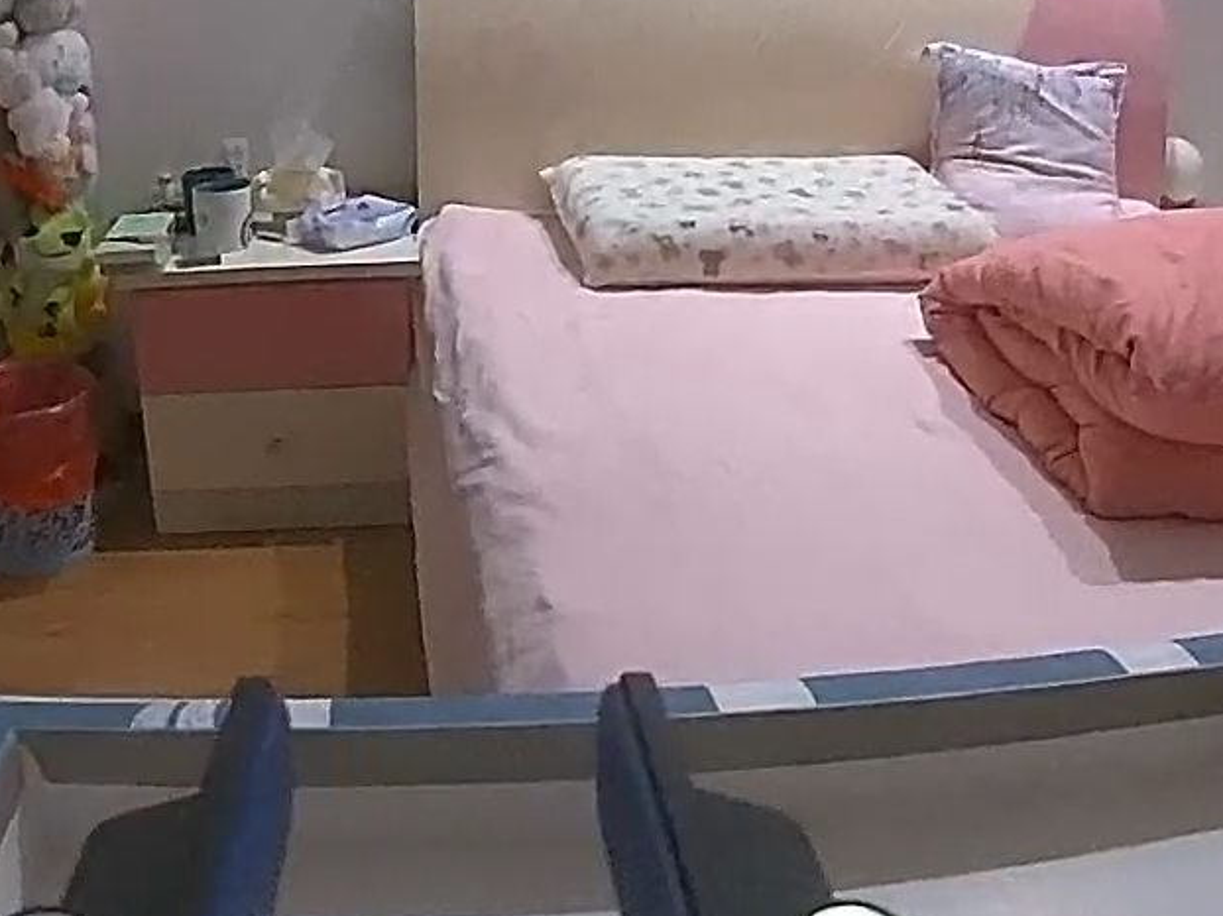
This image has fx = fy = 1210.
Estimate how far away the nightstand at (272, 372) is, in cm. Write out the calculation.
Actual span: about 46.5 cm
Edges: (265, 241), (281, 529)
Span in pixels = sqrt((281 - 265)^2 + (529 - 241)^2) = 288 px
Distance = focal length * actual span / span in pixels = 1210 * 46.5 / 288 = 195.4 cm
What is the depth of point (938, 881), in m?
0.24
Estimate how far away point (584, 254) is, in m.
1.71
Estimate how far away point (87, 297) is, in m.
1.90
